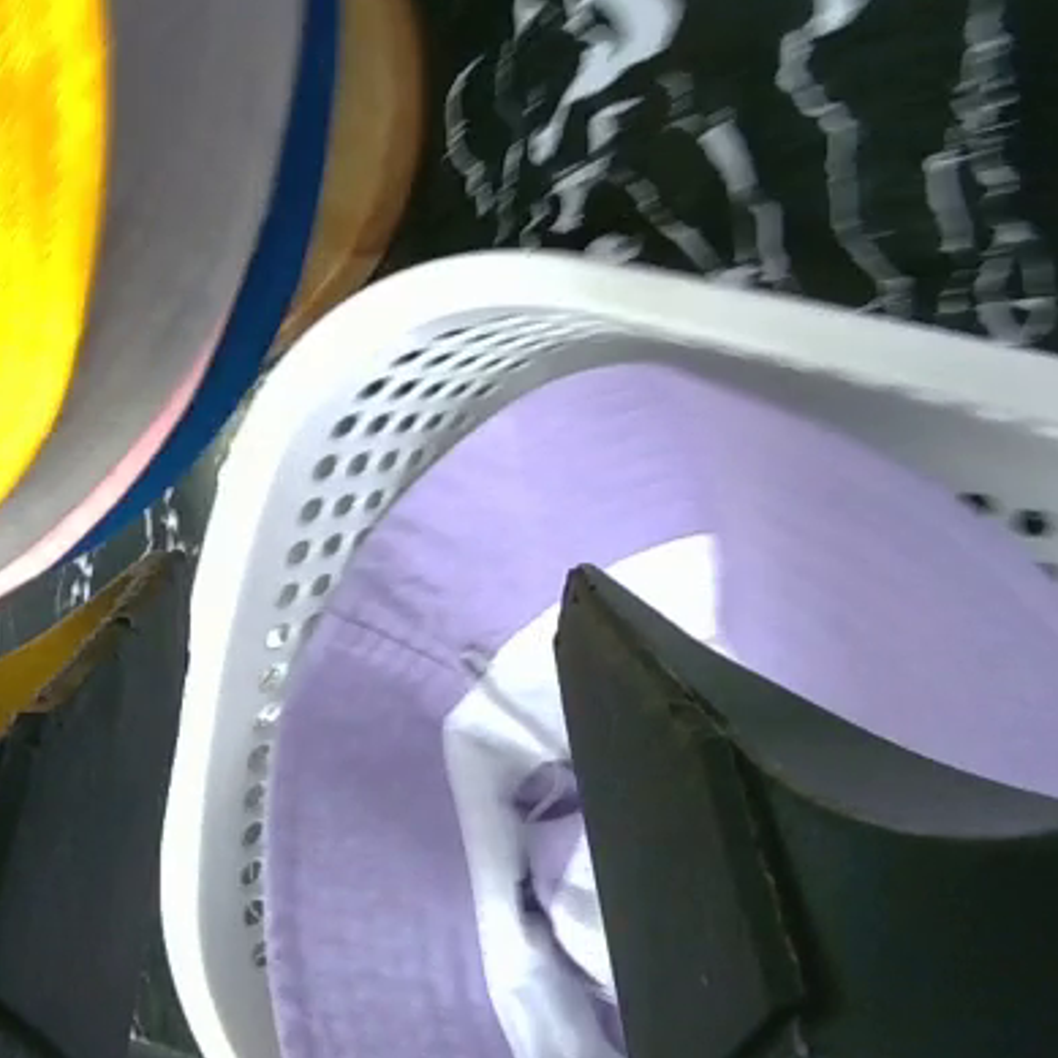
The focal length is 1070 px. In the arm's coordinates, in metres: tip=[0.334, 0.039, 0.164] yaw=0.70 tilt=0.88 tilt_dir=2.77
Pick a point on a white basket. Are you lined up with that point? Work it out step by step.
White basket: at (722, 325)
Going straight down, the gripper lands at: (621, 468)
Offset right in the image ≈ 0.034 m
Offset up in the image ≈ 0.036 m
Image right, in the arm's axes = (cos(yaw), sin(yaw)) = (cos(0.70), sin(0.70)) = (0.765, 0.644)
Image up, in the arm's axes = (-sin(yaw), cos(yaw)) = (-0.644, 0.765)
Move = offset right × image right + offset up × image up = 0.034 × (0.765, 0.644) + 0.036 × (-0.644, 0.765) = (0.003, 0.049) m
Target = tip + move = (0.334, 0.039) + (0.003, 0.049) = (0.337, 0.088) m
Length of the move = √(0.003² + 0.049²) = 0.049 m
Lined up (within 0.02 m)? 0.049 ≥ 0.02, so no
